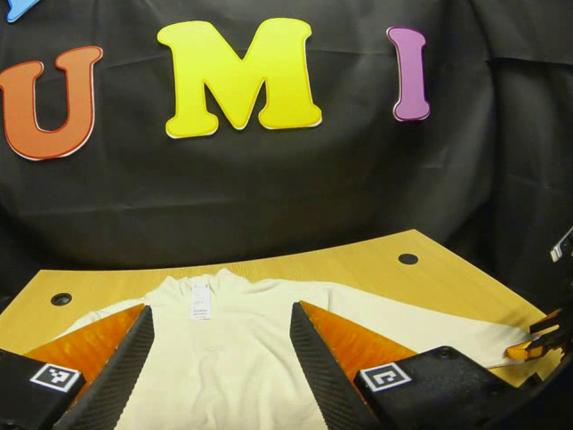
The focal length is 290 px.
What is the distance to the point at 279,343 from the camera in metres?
0.403

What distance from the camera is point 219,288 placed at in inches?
22.18

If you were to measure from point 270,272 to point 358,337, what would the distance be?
0.545 metres

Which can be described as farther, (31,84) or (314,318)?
(31,84)

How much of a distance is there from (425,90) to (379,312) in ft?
2.115

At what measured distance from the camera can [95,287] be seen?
1.740ft

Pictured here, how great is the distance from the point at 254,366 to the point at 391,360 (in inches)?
12.65

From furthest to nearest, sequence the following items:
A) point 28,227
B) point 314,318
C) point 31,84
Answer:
point 28,227, point 31,84, point 314,318

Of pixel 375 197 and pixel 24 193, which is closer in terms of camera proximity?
pixel 24 193

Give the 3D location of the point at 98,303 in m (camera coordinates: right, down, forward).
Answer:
(-0.376, 0.223, 0.473)

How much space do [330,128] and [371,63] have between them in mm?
223

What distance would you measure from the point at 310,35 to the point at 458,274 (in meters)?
0.721

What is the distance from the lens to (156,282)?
1.919 feet

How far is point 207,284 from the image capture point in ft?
1.902

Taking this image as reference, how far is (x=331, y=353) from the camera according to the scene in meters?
0.101

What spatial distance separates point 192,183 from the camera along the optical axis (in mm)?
600

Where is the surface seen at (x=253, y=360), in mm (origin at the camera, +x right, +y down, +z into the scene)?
(-36, 237, 359)

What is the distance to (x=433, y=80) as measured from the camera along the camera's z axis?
2.154ft

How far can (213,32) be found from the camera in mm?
487

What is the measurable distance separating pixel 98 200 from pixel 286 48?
0.595 meters

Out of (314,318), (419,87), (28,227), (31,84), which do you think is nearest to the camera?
(314,318)

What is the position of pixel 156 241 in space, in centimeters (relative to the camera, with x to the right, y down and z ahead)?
(-30.8, 7.8, 62.7)

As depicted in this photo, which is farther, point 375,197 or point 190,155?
point 375,197
